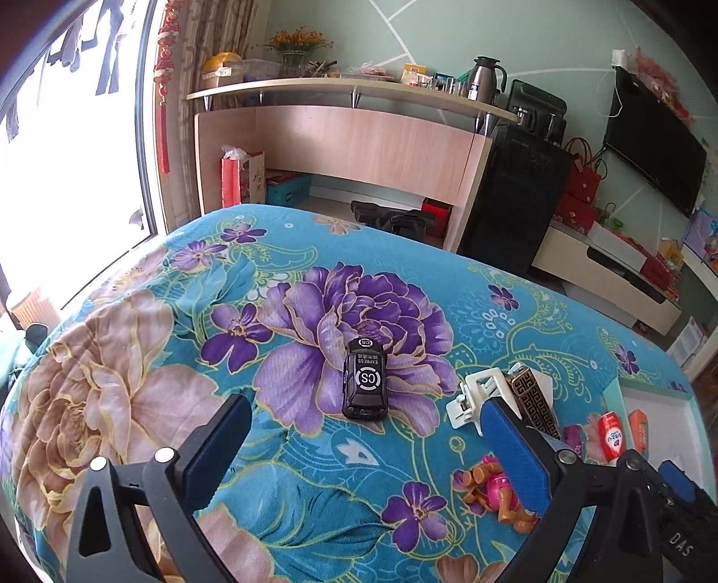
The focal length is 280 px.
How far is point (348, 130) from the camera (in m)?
1.155
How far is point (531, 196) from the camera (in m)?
0.945
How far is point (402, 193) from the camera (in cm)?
144.7
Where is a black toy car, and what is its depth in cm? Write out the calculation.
Location: (365, 379)
Edges: (343, 378), (385, 380)
Span in pixels = sqrt((385 - 343)^2 + (380 - 378)^2) = 42 px
Actual span: about 3.1 cm
Distance = focal length * actual span / span in pixels = 280 * 3.1 / 42 = 20.7 cm
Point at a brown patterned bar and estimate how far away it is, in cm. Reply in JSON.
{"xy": [534, 399], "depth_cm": 18.4}
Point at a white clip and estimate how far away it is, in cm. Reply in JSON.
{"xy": [477, 396], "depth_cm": 19.4}
